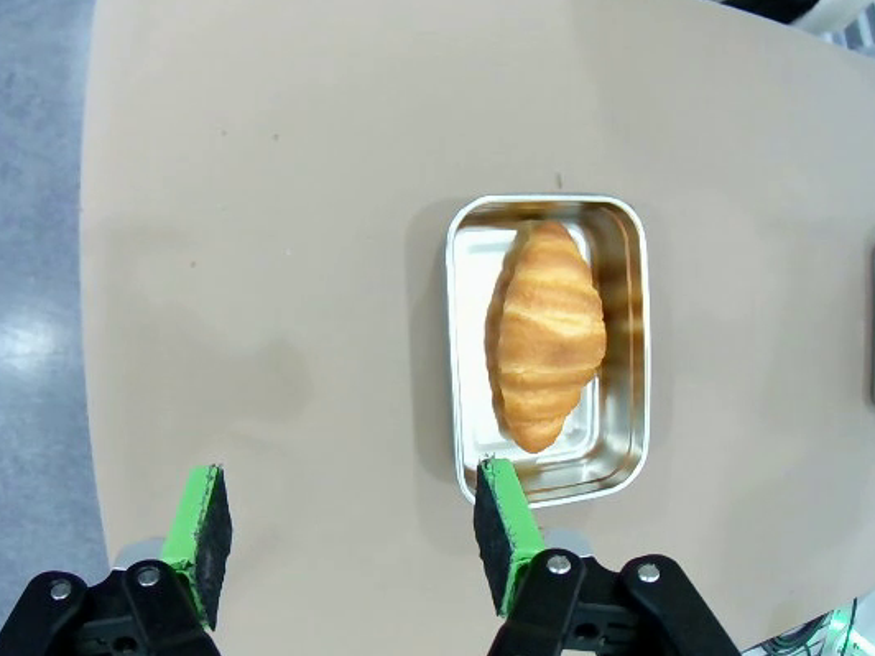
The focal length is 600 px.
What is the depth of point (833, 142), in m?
0.419
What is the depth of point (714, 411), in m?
0.418
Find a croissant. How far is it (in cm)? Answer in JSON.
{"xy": [545, 329], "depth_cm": 34.5}
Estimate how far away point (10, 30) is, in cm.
108.7
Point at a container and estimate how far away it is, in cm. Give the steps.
Pixel: (596, 456)
Edges: (543, 196), (554, 503)
Apparent span = √((554 − 543)² + (503 − 196)²) = 307 px
Physical span ≈ 19.7 cm
Depth = focal length × physical span / apparent span = 600 × 19.7 / 307 = 38.5 cm
